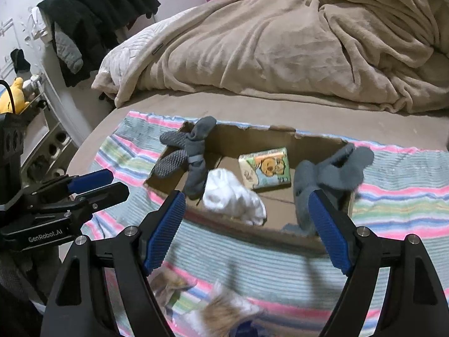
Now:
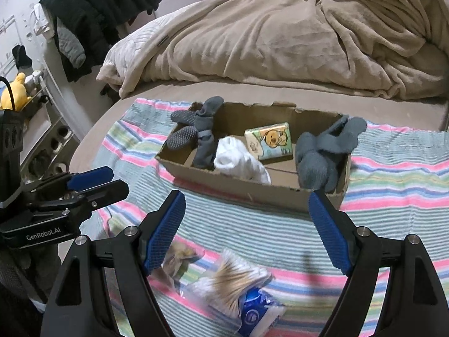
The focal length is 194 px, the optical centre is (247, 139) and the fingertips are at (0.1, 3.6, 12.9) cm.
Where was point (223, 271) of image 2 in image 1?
[214, 305]
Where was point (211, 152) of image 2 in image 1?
[202, 179]
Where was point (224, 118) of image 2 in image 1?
[217, 139]
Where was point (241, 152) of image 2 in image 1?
[232, 188]
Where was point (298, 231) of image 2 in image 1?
[293, 267]
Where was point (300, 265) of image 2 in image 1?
[294, 300]
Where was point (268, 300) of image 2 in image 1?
[260, 333]
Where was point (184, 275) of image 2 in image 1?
[176, 303]
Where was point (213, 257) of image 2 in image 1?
[206, 287]
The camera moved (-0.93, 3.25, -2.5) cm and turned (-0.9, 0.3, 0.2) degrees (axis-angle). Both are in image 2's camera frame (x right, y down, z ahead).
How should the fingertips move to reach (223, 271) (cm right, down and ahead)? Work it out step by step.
Same point in image 1: (214, 305)
Lens distortion: too large to triangulate
Depth by eye ~ 17.9 cm
Right of the camera ~ -2.7 cm
Down from the camera ~ 14.8 cm
From the fingertips = (right, down, depth) - fingertips = (-2.7, 14.8, 17.9) - (0.1, 3.6, 12.9) = (-2.8, 11.2, 5.0) cm
Between the fingers? no
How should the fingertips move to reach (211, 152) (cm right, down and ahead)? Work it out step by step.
Same point in image 1: (202, 179)
Lens distortion: small
Corrected for the turn = (202, 179) rotated by (0.9, -0.3, -0.2) degrees = (201, 176)
Parallax in y = 176 - 152 = 24 px
Pixels from centre = 176 - 139 = 37 px
Depth = (focal length * move down - pixels from centre * move ahead) / parallax = (194 * 3.25 - 37 * (-2.5)) / 24 = (630.5 - (-92.5)) / 24 = 723 / 24 = 30.1 cm
Right of the camera = (x - centre x) * depth / focal length = (211 - 247) * 30.1 / 194 = -5.6 cm
Down from the camera = (y - centre y) * depth / focal length = (152 - 139) * 30.1 / 194 = 2.0 cm
From the fingertips = (right, down, depth) - fingertips = (-5.6, 2.0, 30.1) - (0.1, 3.6, 12.9) = (-5.7, -1.6, 17.2) cm
Between the fingers? no
